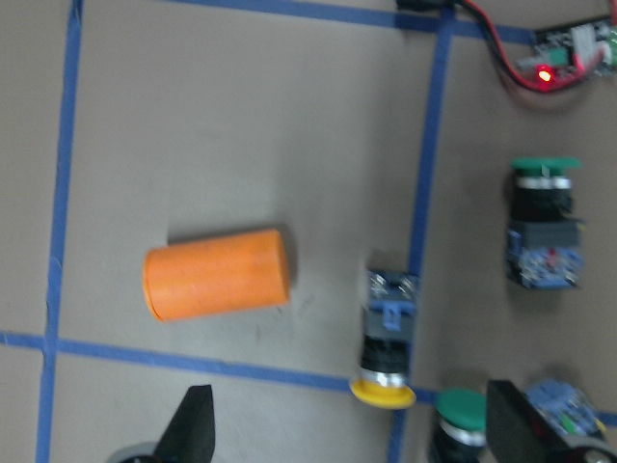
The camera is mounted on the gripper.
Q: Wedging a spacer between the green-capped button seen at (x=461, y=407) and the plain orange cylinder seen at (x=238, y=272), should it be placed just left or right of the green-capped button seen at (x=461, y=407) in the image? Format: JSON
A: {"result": "left"}
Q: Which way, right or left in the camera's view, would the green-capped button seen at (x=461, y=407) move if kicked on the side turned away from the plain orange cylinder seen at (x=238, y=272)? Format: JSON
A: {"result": "left"}
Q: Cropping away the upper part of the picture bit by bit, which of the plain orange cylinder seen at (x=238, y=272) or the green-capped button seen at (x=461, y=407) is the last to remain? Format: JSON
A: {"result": "the green-capped button"}
